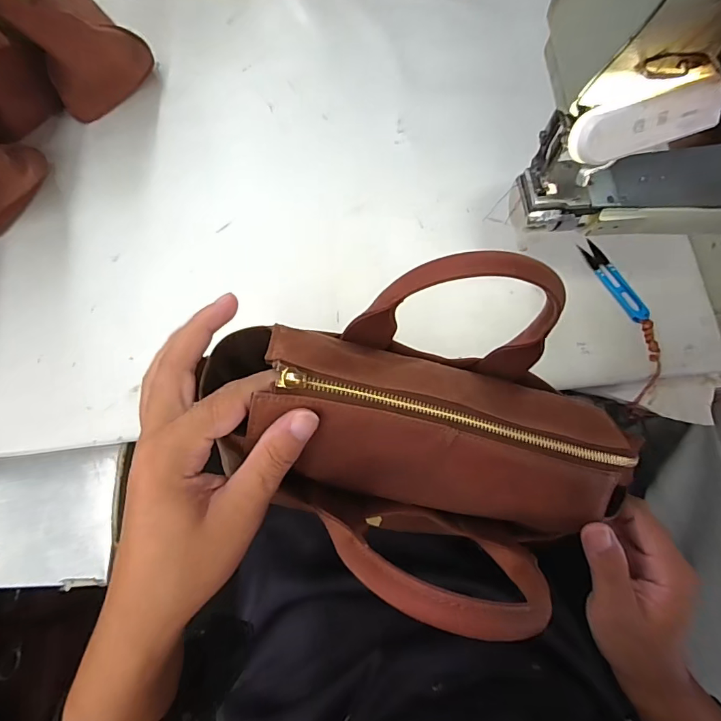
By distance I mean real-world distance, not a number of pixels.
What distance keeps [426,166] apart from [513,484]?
37.5cm

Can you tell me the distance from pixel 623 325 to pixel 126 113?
60.5 centimetres

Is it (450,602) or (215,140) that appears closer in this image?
(450,602)

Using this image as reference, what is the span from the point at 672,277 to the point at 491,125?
0.267m

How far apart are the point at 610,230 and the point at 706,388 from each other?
0.231 metres

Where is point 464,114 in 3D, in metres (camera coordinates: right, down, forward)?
(0.120, -0.285, 0.516)

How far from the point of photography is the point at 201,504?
0.218m

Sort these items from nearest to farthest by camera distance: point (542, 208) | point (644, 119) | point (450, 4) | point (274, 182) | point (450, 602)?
point (450, 602), point (644, 119), point (542, 208), point (274, 182), point (450, 4)

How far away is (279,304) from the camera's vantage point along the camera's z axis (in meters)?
0.441

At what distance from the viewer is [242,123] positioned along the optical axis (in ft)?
1.701

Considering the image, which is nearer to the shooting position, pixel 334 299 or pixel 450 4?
pixel 334 299

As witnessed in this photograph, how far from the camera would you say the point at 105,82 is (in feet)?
1.603

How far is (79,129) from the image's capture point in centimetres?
51.8

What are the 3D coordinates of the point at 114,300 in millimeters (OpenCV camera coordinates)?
(-248, -60, 448)

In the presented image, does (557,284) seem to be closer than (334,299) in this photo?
Yes

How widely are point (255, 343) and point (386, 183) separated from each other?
31.4 centimetres

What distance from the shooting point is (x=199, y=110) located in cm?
52.4

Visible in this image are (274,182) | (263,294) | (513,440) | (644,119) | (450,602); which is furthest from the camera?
(274,182)

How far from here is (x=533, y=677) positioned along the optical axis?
0.413 m

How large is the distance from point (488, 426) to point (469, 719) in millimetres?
286

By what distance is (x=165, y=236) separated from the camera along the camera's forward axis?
47.1 centimetres

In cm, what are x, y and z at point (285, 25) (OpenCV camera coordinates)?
(-9.7, -43.3, 57.6)

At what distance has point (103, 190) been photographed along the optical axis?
483mm
